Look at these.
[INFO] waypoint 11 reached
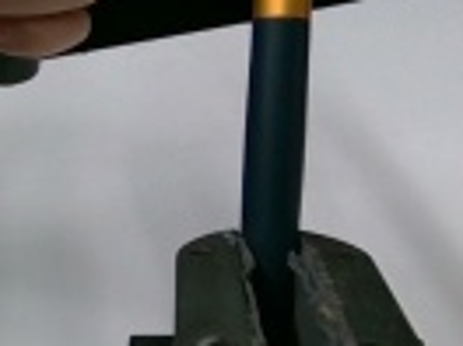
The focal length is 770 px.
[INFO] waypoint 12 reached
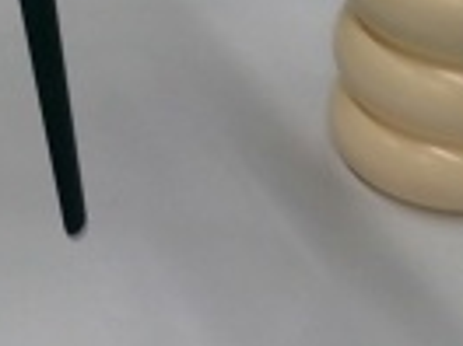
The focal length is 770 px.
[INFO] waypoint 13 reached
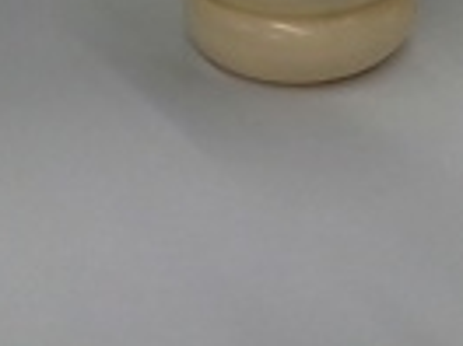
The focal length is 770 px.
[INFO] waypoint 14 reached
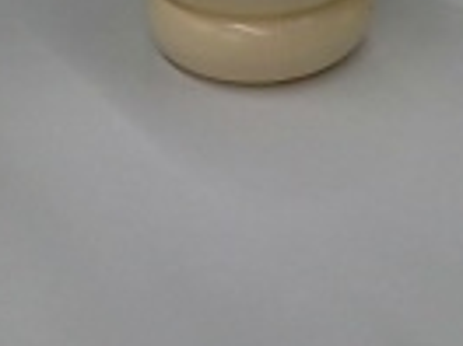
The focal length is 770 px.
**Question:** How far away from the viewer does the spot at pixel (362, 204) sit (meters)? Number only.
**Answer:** 0.278

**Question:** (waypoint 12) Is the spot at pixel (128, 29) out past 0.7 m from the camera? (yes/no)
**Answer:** no

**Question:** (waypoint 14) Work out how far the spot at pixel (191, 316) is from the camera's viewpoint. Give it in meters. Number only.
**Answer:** 0.239

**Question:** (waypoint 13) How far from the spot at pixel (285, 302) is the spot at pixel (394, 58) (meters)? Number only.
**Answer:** 0.151

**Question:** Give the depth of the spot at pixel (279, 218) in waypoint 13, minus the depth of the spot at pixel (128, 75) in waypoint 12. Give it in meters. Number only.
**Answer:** -0.108

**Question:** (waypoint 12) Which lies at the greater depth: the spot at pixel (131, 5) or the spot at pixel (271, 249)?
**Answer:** spot at pixel (131, 5)

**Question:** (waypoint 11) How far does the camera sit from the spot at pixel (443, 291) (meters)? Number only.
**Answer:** 0.335

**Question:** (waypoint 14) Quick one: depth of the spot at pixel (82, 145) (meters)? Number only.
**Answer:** 0.308

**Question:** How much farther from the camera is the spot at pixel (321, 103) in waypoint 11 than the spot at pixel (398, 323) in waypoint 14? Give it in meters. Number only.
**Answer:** 0.241

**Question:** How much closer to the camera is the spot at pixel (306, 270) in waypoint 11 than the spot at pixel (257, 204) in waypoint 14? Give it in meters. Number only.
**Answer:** 0.194

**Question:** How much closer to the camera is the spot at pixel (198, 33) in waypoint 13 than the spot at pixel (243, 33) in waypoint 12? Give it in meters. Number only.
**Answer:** 0.068

